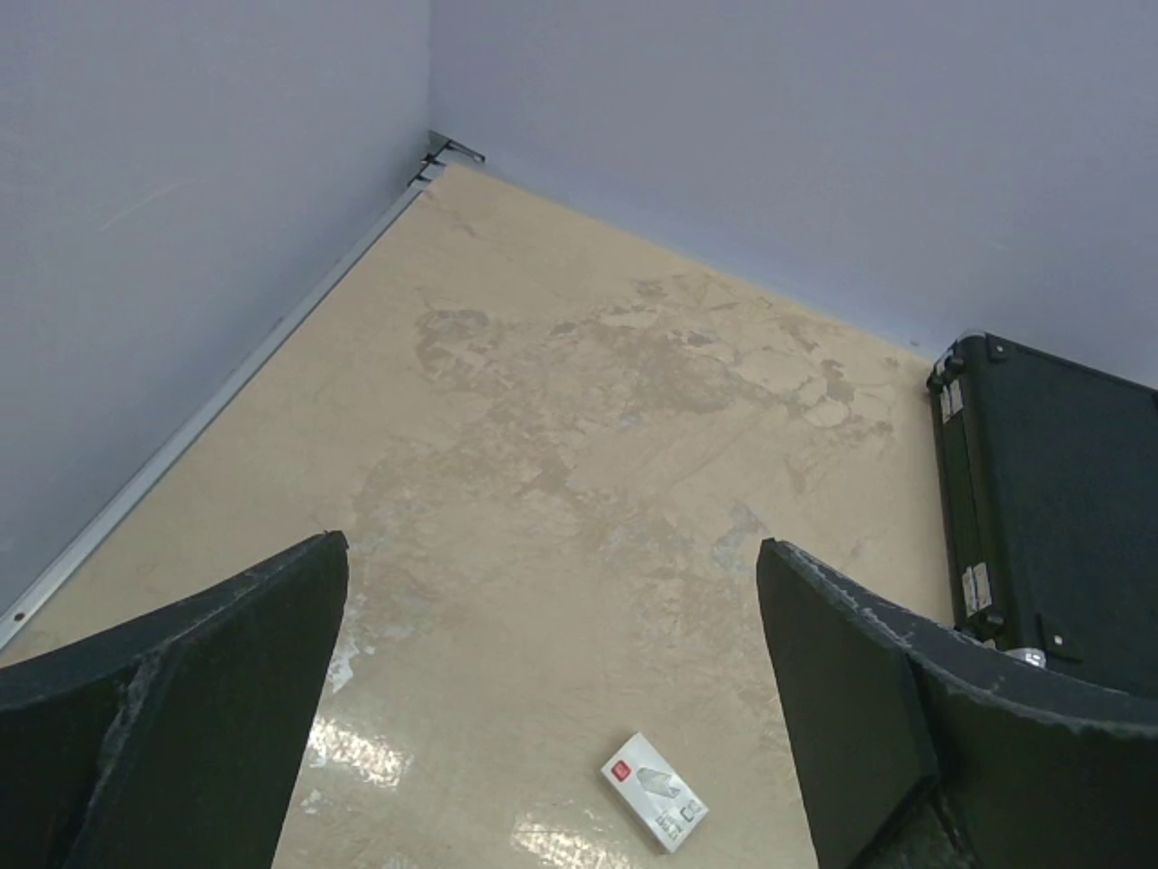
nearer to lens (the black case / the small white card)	The small white card.
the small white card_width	2.8 cm.
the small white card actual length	5.3 cm.
